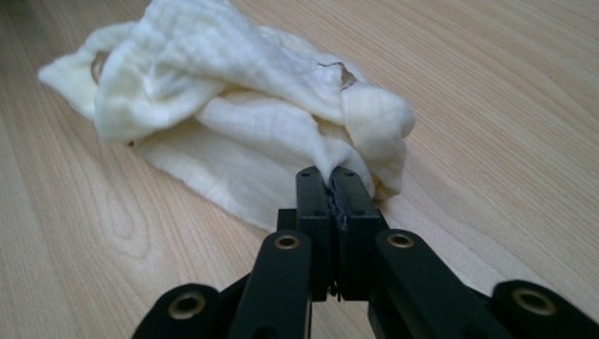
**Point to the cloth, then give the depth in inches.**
233,99, 4.3 inches

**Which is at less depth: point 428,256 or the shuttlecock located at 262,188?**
not visible

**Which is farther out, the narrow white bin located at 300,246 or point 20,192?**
no narrow white bin in this image

